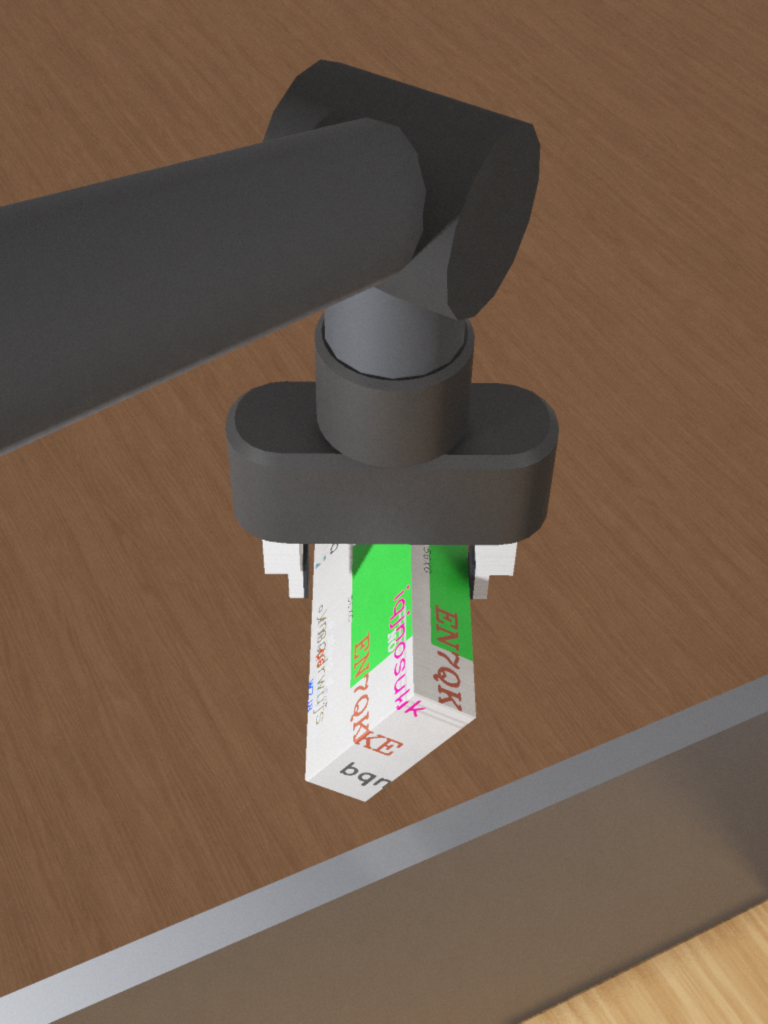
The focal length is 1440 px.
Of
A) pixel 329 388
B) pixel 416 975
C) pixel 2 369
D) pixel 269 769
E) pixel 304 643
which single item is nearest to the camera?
pixel 2 369

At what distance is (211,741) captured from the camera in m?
2.166

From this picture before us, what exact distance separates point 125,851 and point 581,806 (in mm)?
1415

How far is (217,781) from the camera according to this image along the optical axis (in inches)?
83.21

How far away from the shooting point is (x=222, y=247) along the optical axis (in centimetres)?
40.0

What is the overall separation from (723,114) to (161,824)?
2552mm

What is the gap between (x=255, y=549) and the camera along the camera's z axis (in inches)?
97.31

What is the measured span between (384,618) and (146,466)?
6.459 ft

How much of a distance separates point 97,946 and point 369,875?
135.7 cm

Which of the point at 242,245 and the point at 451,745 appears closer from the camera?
the point at 242,245

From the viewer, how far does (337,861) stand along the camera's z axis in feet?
2.204

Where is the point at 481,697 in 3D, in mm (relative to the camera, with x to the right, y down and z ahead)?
(153, 290, 2261)

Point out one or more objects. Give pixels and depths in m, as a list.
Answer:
- box (386,661): 0.675 m

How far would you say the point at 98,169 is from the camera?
3359mm

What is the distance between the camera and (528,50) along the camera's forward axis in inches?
155.93

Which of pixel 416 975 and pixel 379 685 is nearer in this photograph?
pixel 379 685

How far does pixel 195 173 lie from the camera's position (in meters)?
0.414

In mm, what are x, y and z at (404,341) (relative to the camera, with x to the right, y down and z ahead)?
(8, -67, 565)
